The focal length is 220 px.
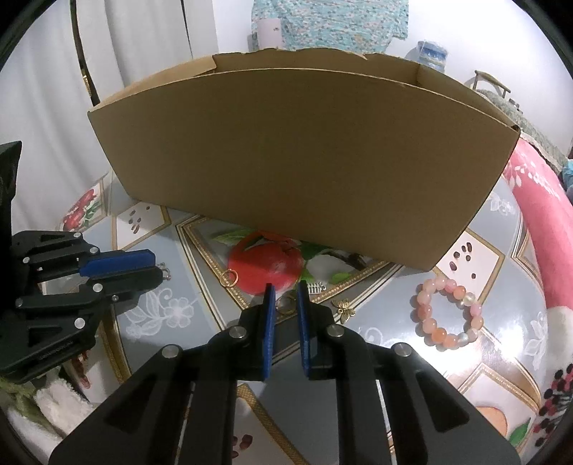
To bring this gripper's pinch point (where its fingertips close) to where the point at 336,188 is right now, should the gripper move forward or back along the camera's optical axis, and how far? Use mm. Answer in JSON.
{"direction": "back", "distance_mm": 23}

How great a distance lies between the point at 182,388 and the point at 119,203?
0.774ft

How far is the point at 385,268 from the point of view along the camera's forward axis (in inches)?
5.45

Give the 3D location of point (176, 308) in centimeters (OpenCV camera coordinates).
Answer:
(-7.2, 4.8, 12.9)

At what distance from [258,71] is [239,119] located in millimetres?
27

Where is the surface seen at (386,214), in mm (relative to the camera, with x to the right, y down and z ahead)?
(55, -12, 108)

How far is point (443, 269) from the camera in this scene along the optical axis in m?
0.132

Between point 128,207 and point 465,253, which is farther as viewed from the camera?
point 128,207

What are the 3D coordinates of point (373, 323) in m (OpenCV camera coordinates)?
(0.054, 0.052, 0.116)

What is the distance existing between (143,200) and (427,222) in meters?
0.247

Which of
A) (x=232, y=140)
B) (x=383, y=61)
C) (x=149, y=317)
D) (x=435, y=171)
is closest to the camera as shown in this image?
(x=435, y=171)

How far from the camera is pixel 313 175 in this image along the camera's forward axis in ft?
0.343

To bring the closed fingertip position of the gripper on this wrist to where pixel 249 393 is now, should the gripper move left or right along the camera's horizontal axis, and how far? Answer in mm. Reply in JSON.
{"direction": "left", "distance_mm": 20}

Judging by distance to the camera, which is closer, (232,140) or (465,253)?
(232,140)

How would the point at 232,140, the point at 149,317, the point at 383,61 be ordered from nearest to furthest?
the point at 232,140 → the point at 149,317 → the point at 383,61

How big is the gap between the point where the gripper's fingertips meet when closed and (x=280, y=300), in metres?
0.004

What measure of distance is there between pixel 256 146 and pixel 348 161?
0.145 ft

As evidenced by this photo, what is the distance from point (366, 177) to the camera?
0.310 ft

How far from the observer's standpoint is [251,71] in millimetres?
68

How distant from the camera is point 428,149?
0.070 meters

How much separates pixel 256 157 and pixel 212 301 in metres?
0.091

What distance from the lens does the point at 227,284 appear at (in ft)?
0.457

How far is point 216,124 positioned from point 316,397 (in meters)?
0.150

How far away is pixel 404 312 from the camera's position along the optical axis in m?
0.118

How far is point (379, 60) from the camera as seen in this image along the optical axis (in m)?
0.185

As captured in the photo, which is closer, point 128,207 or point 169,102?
point 169,102

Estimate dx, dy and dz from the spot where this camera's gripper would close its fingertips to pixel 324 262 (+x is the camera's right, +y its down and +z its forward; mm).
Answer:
(26, -19, 16)
